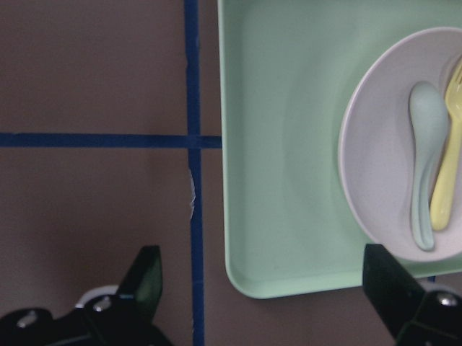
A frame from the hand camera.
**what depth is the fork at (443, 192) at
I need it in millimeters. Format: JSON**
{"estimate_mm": 303}

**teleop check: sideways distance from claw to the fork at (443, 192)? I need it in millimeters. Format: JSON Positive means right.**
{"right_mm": 171}

